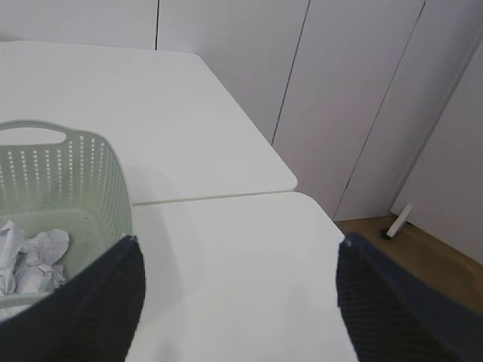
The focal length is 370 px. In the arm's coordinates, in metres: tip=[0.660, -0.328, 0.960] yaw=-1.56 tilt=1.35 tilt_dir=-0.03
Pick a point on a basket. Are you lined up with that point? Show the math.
Basket: pixel (66, 185)
Going straight down, the gripper lands: below the picture
Gap right in the picture ~ -0.153 m
Gap up in the picture ~ 0.230 m
Picture right, in the arm's axes = (cos(yaw), sin(yaw)) = (cos(-1.56), sin(-1.56)) = (0.011, -1.000)
Picture up, in the arm's axes = (-sin(yaw), cos(yaw)) = (1.000, 0.011)
Move = gap right * picture right + gap up * picture up = -0.153 * (0.011, -1.000) + 0.230 * (1.000, 0.011) = (0.228, 0.156) m
Target = tip + move = (0.660, -0.328) + (0.228, 0.156) = (0.888, -0.172) m
Length of the move = sqrt(0.228**2 + 0.156**2) = 0.276 m
Lined up (within 0.02 m)? 0.276 >= 0.02, so no
